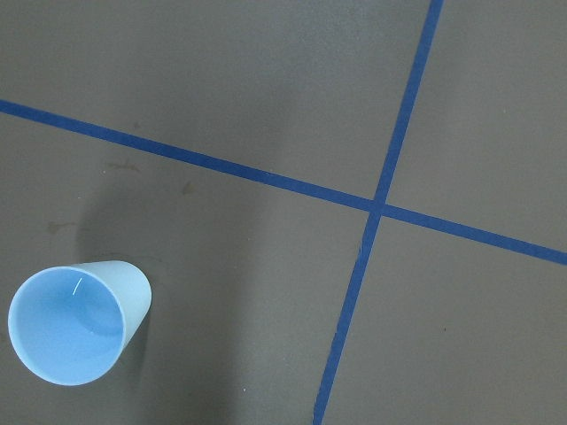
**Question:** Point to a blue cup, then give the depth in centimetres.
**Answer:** x=76, y=321, 31.8 cm

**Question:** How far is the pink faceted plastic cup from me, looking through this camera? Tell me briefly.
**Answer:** This image doesn't seem to have a pink faceted plastic cup in it.

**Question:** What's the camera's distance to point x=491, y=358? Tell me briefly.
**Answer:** About 34.2 cm from the camera.

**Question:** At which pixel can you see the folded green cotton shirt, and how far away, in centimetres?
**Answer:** I don't see any folded green cotton shirt in this image.

